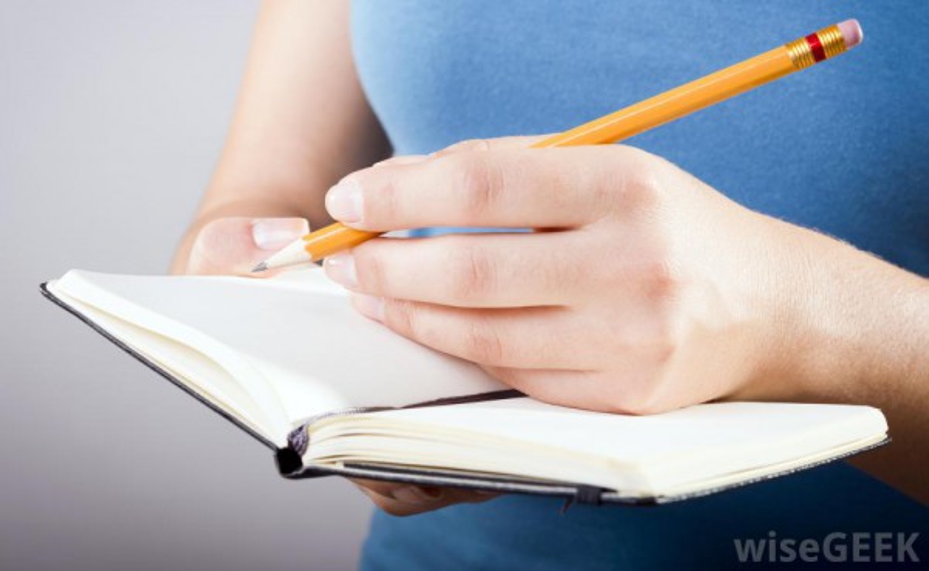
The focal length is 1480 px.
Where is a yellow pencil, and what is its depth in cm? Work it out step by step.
Pixel: (629, 123)
Opposite edges: (257, 271), (857, 30)
Apparent span = √((857 − 257)² + (271 − 30)²) = 647 px
Physical span ≈ 18.2 cm
Depth = focal length × physical span ÷ apparent span = 1480 × 18.2 ÷ 647 = 41.6 cm
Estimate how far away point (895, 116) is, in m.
0.530
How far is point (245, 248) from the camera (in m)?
0.500
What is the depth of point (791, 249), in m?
0.429
